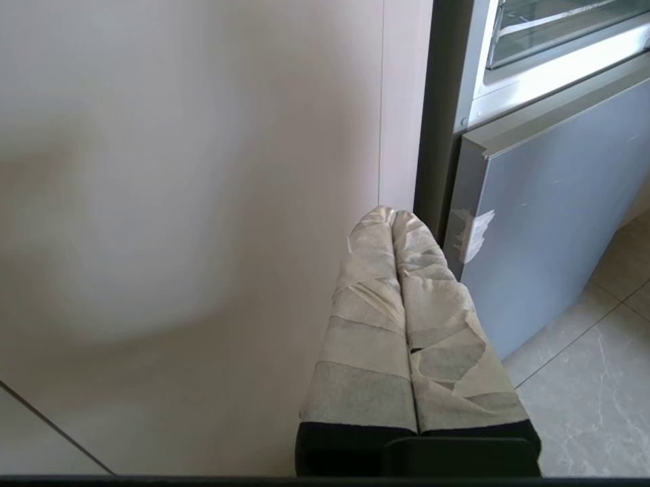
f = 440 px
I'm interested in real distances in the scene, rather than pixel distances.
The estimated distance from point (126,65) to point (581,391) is 1223 millimetres.
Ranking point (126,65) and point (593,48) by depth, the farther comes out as point (593,48).
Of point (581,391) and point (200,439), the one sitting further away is point (581,391).
